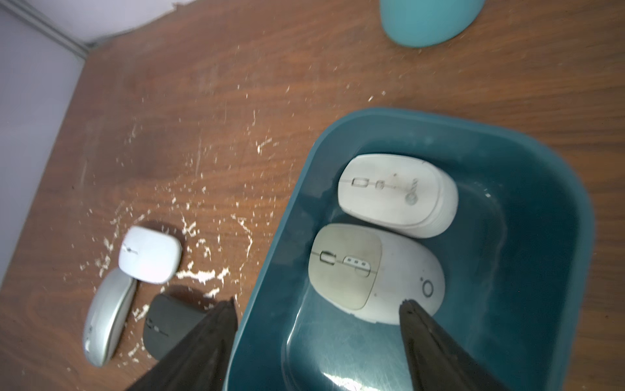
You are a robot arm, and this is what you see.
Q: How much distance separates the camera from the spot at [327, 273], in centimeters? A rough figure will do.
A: 18 centimeters
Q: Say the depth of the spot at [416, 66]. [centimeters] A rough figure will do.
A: 23 centimeters
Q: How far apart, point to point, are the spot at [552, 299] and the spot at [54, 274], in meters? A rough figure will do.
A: 0.63 meters
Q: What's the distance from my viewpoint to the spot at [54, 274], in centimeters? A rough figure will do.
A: 38 centimeters
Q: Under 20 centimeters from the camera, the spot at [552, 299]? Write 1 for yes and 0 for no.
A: 1
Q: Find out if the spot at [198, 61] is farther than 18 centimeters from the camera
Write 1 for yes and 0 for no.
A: 1
